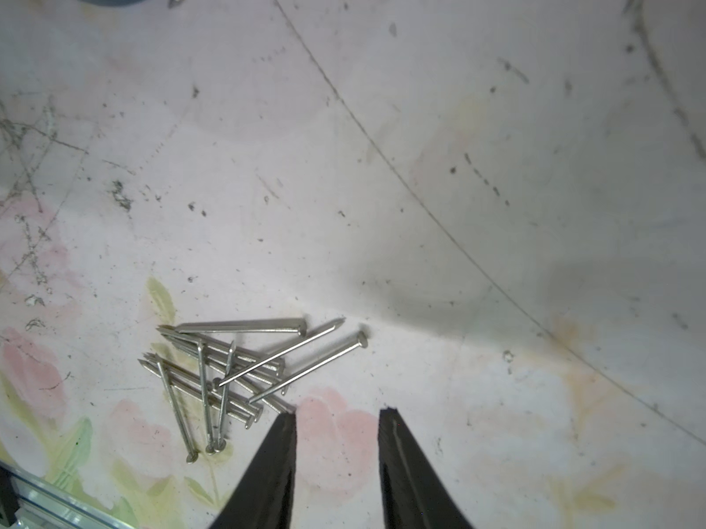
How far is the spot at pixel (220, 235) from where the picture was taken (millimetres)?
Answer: 128
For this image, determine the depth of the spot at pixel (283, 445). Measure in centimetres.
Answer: 7.8
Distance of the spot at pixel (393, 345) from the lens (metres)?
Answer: 0.128
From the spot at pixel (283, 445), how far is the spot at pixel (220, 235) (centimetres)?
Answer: 8.6
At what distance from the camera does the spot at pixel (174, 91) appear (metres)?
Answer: 0.110
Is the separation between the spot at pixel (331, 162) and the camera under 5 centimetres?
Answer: No
